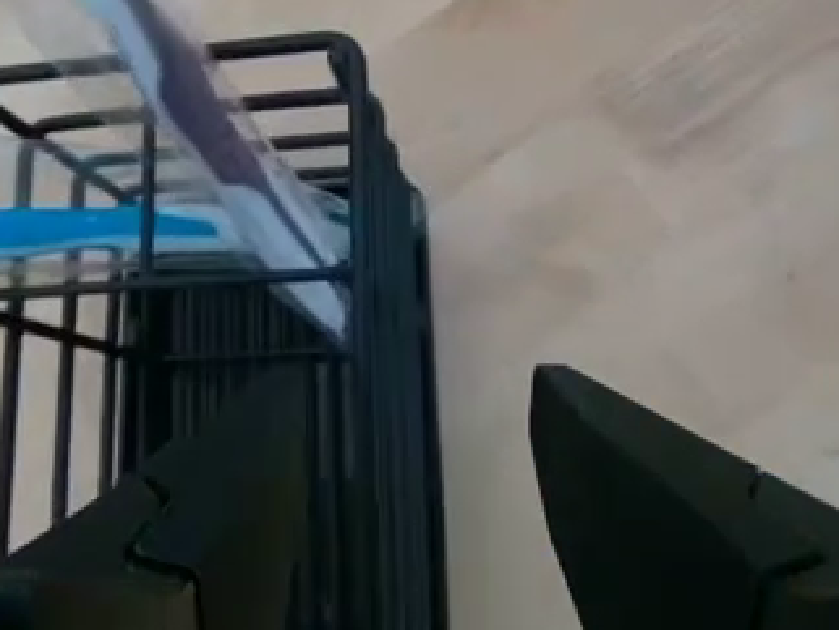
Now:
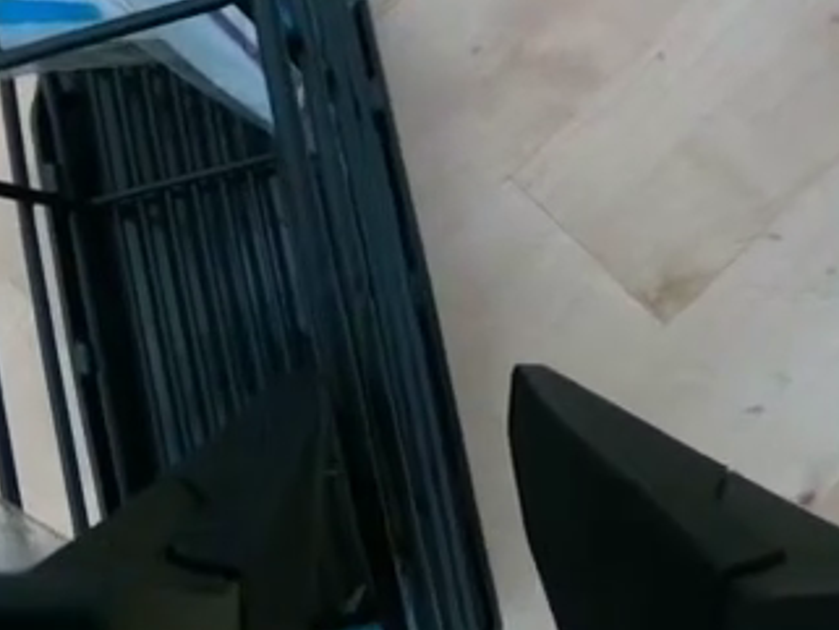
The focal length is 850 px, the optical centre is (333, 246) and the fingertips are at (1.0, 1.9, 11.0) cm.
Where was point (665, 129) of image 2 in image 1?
[643, 341]
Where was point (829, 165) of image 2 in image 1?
[773, 396]
